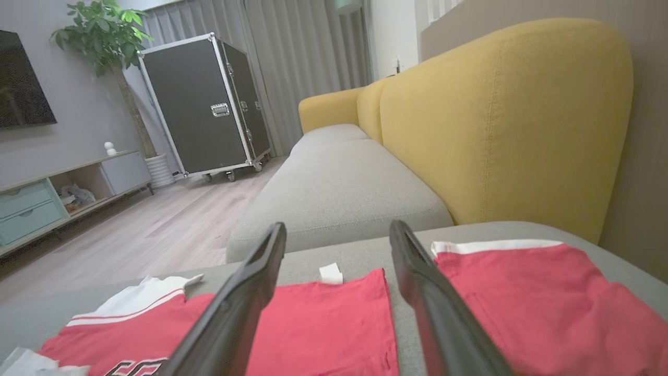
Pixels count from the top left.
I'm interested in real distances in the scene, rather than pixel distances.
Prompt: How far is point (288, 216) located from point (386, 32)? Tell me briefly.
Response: Between point (288, 216) and point (386, 32), the distance is 89.4 inches.

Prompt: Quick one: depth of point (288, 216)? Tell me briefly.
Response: The distance from the camera to point (288, 216) is 24.6 inches.

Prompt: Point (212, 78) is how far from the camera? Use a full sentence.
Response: From the viewpoint of this photo, point (212, 78) is 88.9 inches away.

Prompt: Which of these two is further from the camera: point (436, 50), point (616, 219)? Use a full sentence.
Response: Comparing how far point (436, 50) and point (616, 219) are from the camera, the farther is point (436, 50).

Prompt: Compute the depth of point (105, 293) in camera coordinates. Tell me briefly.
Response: Point (105, 293) lies at roughly 16.1 inches from the camera.

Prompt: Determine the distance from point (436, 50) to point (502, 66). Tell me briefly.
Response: Point (436, 50) and point (502, 66) sit about 42.6 inches from each other.

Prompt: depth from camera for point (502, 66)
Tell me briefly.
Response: Point (502, 66) sits 17.4 inches from the camera.

